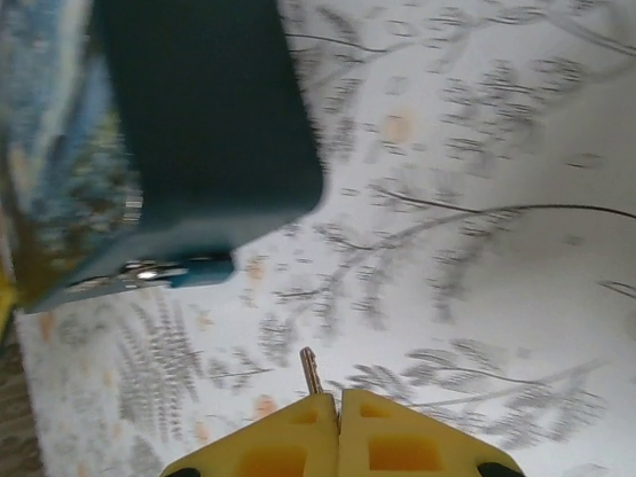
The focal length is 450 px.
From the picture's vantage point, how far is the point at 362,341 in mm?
165

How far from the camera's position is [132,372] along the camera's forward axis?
1.088ft

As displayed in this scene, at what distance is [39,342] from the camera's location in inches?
21.10

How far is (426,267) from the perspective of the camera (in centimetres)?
14.2

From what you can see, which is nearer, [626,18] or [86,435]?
[626,18]

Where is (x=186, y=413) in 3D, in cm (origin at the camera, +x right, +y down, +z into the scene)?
(-8.1, 10.8, 27.6)

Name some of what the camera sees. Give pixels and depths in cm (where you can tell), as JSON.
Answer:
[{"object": "padlock", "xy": [150, 273], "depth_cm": 19.3}, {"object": "key", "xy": [309, 369]}, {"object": "box", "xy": [196, 106], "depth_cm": 13.8}]

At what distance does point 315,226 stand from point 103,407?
1.046 feet

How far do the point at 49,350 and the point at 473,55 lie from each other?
0.541 metres

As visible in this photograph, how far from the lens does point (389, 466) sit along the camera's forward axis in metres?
0.072

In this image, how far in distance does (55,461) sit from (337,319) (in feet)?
1.788

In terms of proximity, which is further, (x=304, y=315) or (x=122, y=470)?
(x=122, y=470)

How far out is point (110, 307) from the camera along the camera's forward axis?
1.153 ft

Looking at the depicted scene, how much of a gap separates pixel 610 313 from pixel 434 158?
0.063m

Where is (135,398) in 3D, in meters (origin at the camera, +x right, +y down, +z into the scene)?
(-0.135, 0.119, 0.333)

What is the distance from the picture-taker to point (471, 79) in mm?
125

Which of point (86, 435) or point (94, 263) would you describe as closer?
point (94, 263)

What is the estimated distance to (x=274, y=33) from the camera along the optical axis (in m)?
0.172
